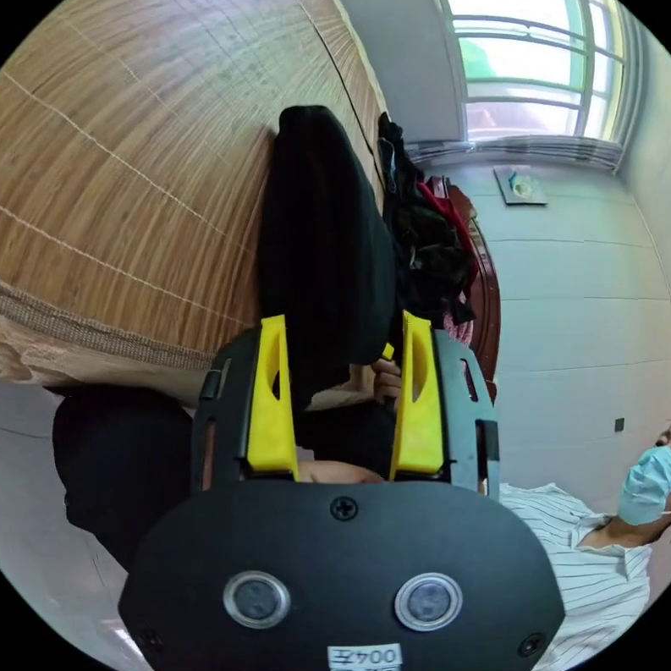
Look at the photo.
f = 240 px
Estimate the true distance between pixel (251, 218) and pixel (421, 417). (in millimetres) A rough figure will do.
242 mm
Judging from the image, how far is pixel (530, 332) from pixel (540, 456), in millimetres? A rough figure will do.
1040 mm
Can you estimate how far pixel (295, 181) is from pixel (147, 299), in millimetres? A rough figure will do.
191 mm
